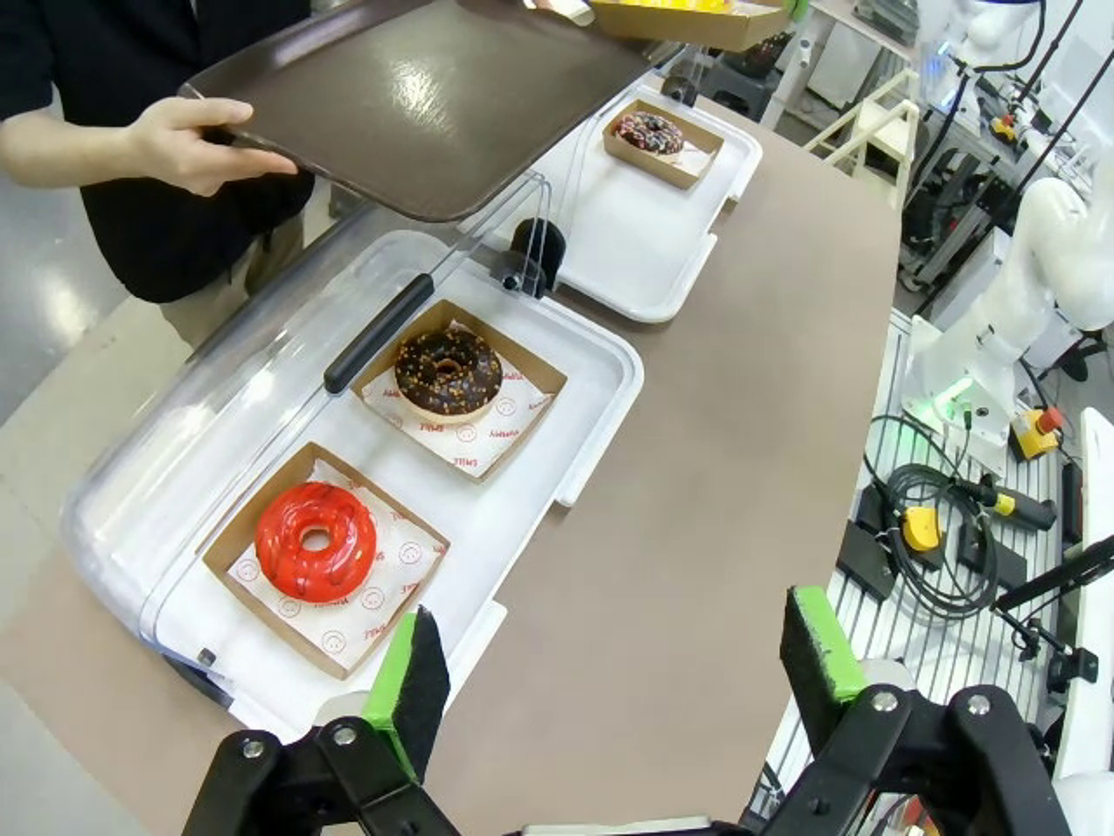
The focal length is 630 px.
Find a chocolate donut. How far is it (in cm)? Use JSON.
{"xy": [446, 370], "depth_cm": 52.8}
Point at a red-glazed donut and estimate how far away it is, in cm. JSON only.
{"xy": [310, 575], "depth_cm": 41.8}
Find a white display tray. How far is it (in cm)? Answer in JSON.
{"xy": [639, 239], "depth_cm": 69.9}
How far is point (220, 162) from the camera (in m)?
0.34
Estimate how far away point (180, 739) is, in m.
0.37
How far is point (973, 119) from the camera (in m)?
1.51
